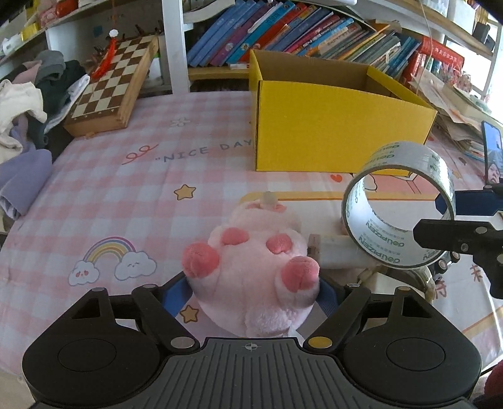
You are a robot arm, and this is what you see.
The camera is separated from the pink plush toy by 123 mm.
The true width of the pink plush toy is 75 mm.
